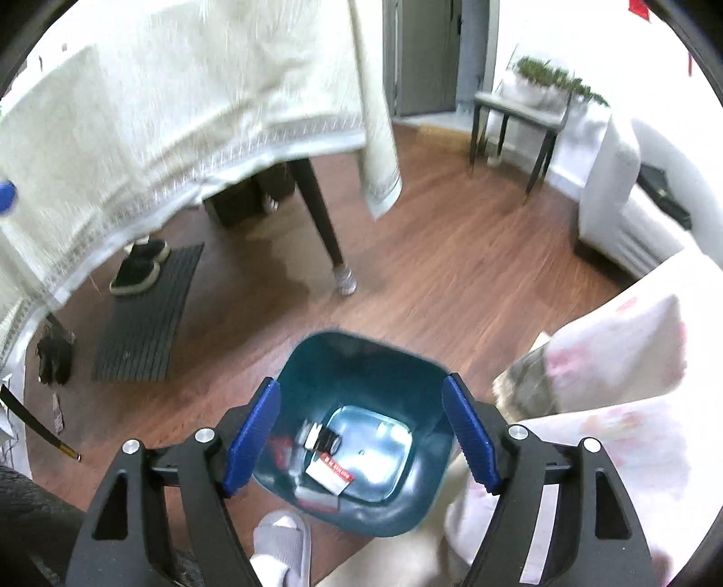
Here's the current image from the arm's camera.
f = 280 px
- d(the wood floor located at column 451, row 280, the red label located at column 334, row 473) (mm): 603
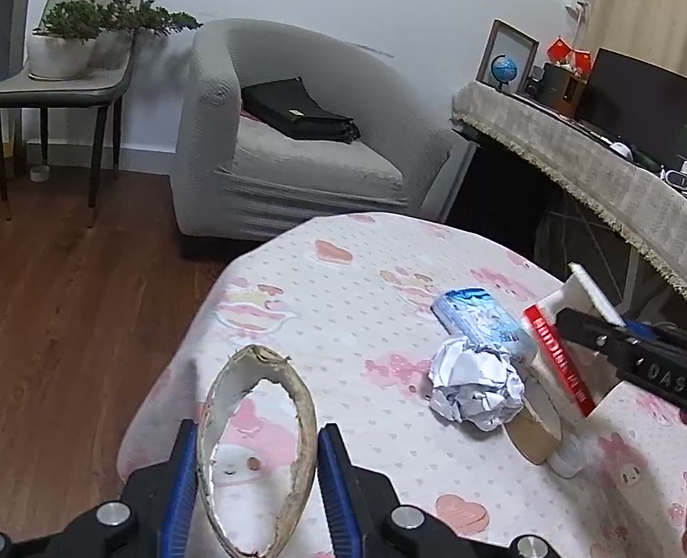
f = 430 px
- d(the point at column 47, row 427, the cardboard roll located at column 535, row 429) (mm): 758
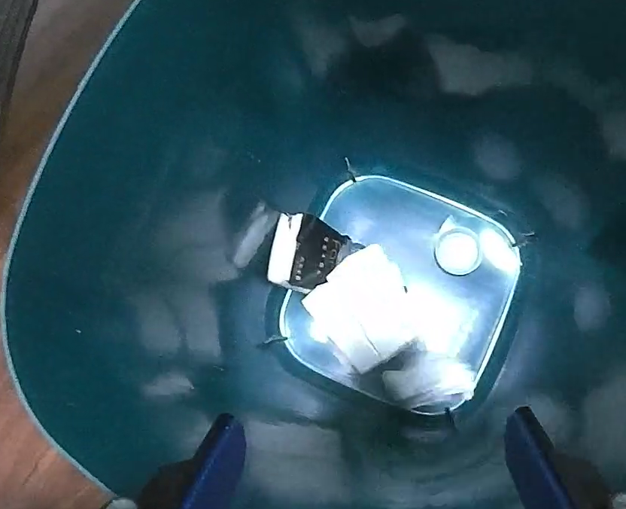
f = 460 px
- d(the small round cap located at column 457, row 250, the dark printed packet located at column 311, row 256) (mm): 127
